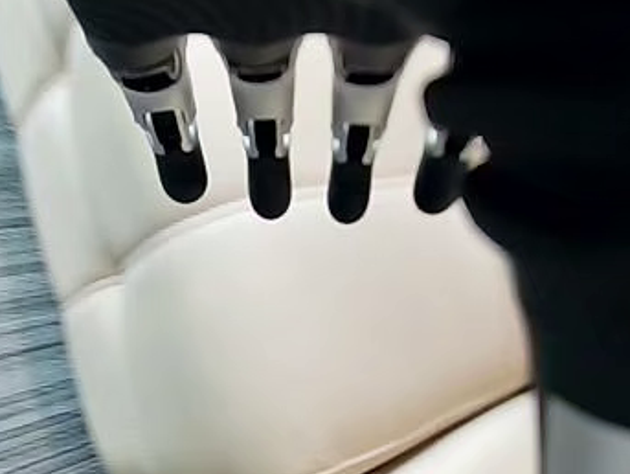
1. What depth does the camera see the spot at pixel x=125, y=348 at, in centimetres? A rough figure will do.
45 cm
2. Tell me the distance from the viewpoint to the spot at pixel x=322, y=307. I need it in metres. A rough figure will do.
0.35 m
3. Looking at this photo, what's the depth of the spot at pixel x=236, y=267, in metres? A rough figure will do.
0.35 m
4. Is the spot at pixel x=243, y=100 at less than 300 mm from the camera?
yes
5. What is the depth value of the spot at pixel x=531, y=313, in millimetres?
66 mm
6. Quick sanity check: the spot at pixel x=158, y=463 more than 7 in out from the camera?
yes
